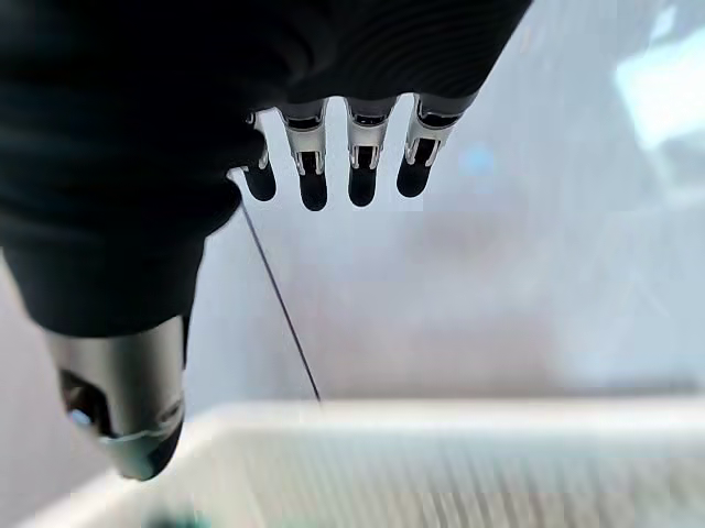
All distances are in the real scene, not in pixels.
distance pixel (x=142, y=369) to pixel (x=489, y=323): 464 millimetres
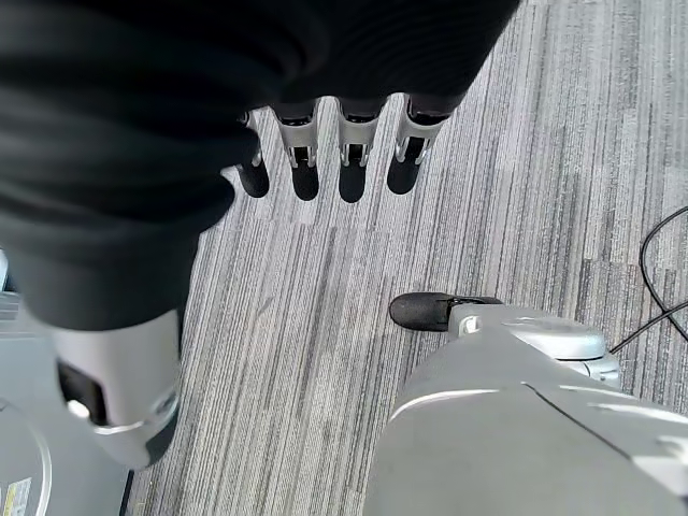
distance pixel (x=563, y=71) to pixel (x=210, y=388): 903 millimetres
